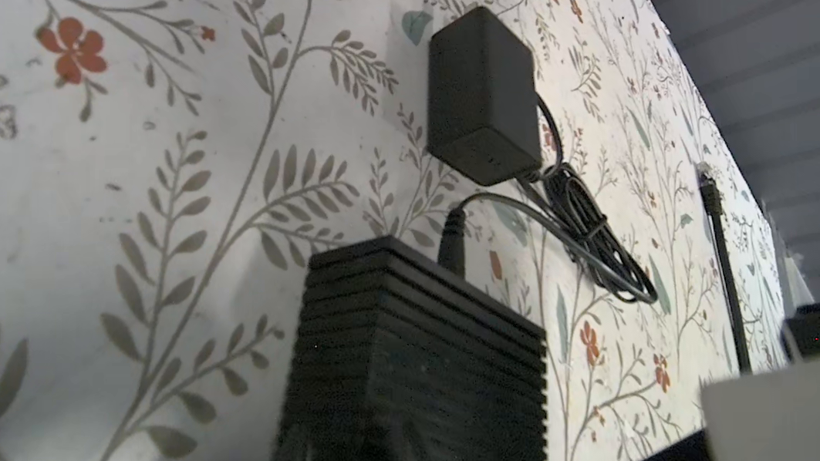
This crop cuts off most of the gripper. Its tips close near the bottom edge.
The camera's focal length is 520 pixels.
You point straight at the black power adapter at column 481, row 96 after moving 0.04m to the right and 0.03m up.
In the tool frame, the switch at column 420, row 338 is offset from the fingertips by 0.02m to the right, 0.01m up and 0.02m forward.
